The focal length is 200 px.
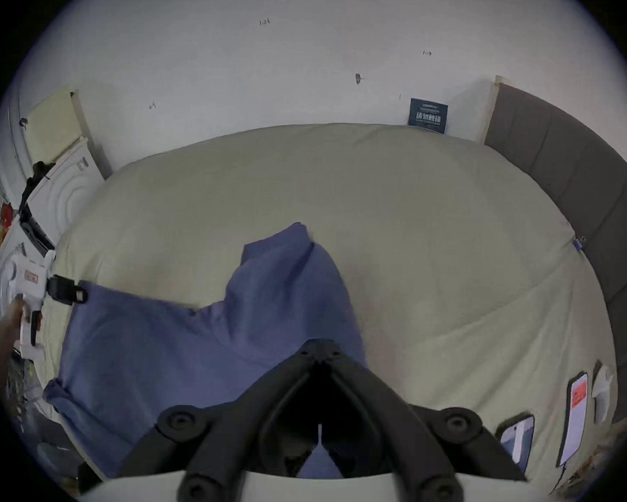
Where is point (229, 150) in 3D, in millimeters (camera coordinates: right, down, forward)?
(-284, -335, 583)

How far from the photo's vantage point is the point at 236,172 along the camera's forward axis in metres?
0.45

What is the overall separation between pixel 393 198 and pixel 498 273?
21.9cm

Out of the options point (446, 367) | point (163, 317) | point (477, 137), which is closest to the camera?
point (446, 367)

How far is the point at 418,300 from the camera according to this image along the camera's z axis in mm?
210

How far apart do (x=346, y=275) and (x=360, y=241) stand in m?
0.06

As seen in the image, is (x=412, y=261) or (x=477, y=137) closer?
(x=412, y=261)

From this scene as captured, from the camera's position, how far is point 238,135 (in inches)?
27.90

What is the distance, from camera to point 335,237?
0.28 m

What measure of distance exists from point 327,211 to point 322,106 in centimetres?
63.8

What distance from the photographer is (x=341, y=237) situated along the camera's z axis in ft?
0.92

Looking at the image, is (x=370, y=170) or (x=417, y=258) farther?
(x=370, y=170)

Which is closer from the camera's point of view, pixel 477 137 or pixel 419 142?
pixel 419 142

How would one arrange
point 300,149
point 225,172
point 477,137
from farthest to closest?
point 477,137
point 300,149
point 225,172

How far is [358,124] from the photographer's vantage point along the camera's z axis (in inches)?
26.14

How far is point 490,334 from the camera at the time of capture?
16.5 centimetres

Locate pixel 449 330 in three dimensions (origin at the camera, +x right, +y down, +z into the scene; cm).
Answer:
(15.3, 9.0, 18.0)

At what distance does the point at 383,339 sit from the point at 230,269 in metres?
0.21

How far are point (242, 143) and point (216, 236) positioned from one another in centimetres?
47.7

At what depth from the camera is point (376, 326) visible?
0.20 metres

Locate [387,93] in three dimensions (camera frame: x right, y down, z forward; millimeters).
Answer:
(287, -633, 603)

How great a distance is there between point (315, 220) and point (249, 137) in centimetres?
56.7

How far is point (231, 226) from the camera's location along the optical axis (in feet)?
1.05
